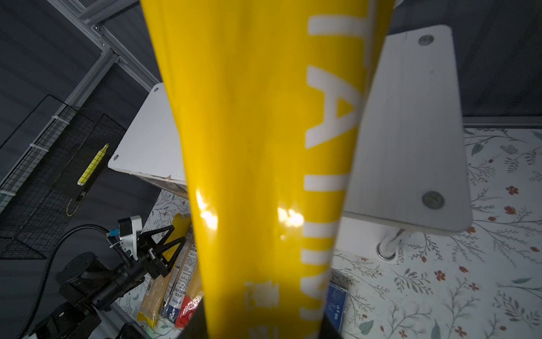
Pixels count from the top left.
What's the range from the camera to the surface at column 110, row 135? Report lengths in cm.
58.2
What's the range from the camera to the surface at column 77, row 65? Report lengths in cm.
58.8
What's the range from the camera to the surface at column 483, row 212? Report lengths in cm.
37.4
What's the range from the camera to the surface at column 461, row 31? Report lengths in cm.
33.1
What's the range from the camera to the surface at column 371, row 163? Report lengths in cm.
16.5
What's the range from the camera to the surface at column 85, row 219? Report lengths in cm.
64.5
